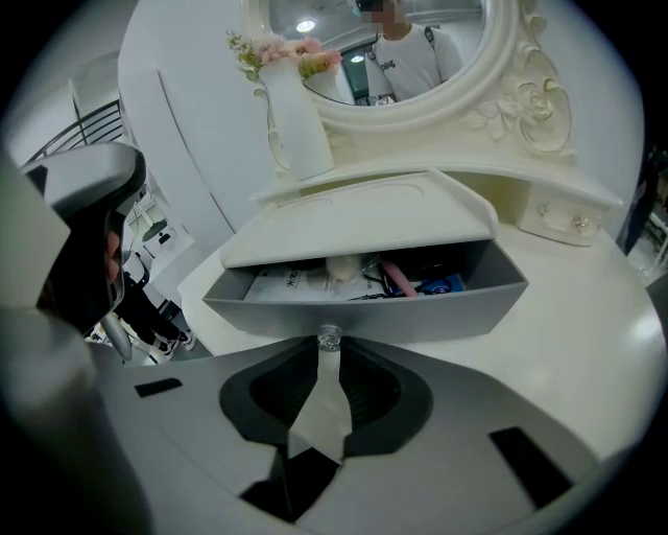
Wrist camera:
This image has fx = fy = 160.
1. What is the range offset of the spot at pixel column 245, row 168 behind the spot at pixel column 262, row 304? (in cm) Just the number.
40.4
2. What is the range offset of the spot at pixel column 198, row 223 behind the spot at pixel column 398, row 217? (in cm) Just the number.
64.6
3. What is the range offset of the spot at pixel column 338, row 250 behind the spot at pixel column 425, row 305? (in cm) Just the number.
2.3
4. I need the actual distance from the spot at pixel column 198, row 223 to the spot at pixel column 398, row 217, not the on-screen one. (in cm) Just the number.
109.0
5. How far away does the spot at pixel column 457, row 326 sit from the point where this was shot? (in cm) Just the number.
9.8
